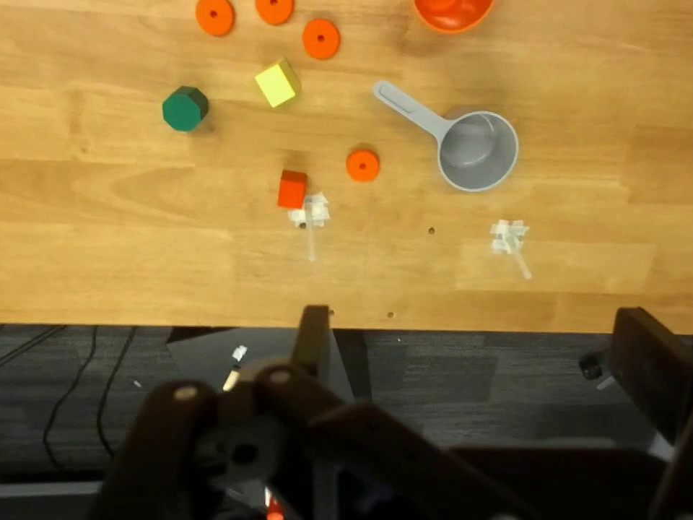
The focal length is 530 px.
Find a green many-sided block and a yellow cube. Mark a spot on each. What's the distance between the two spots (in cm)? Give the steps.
Green many-sided block: pixel (185, 107), depth ≈ 53.1 cm
Yellow cube: pixel (276, 84), depth ≈ 53.5 cm
Offset across the image ≈ 9.4 cm
Depth offset = 53.5 - 53.1 = 0.4 cm
Total distance = √(offset across the image² + depth offset²) = √(9.4² + 0.4²) = 9.4 cm
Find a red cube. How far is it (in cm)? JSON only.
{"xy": [291, 189], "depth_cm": 58.2}
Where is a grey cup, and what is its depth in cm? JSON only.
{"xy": [478, 152], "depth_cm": 60.8}
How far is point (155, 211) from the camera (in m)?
0.622
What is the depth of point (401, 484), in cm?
7.8
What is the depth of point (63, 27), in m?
0.522
